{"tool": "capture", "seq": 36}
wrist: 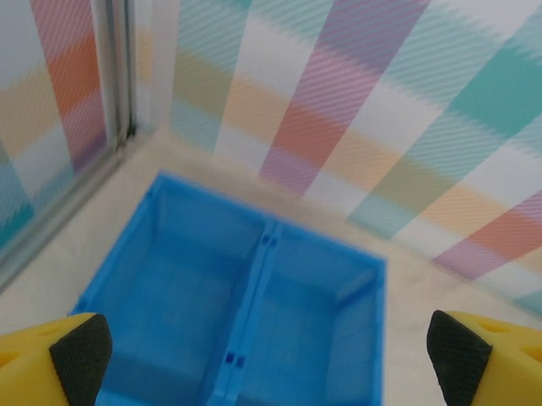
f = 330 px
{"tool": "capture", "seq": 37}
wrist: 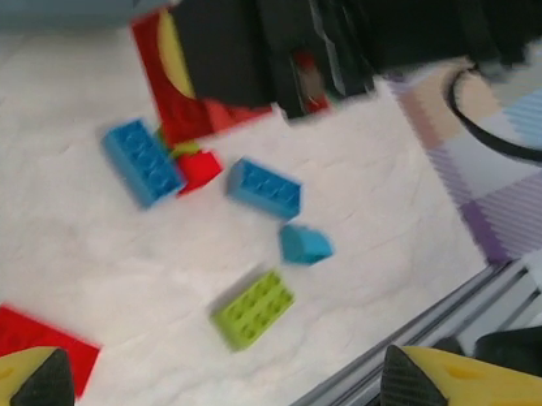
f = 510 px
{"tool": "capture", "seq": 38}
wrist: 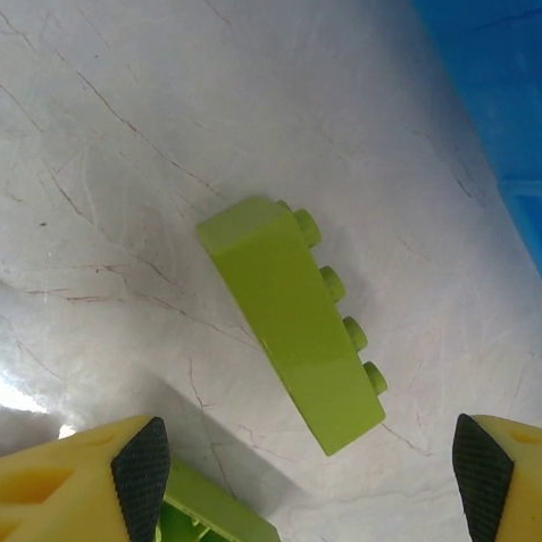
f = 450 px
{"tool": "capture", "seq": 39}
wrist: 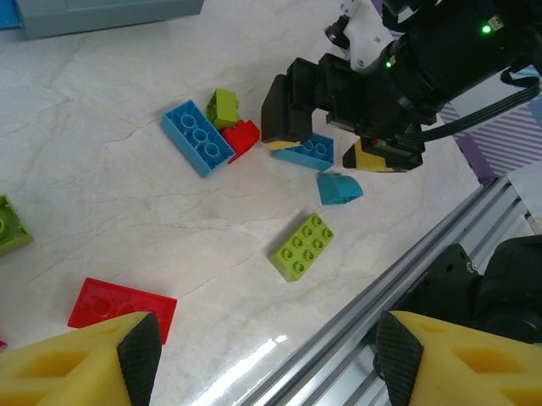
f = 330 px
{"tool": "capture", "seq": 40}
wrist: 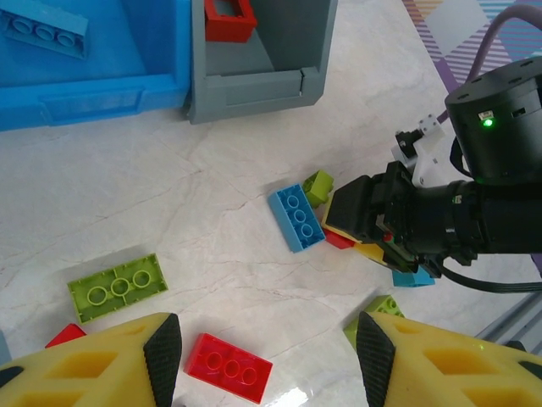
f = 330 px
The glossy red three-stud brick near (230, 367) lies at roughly 10 in from the camera.
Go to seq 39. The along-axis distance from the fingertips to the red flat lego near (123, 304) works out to 4 in.
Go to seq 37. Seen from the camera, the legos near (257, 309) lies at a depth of 15 in.
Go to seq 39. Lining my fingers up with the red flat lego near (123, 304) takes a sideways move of 4 in to the left.
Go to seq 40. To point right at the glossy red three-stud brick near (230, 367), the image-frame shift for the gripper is down.
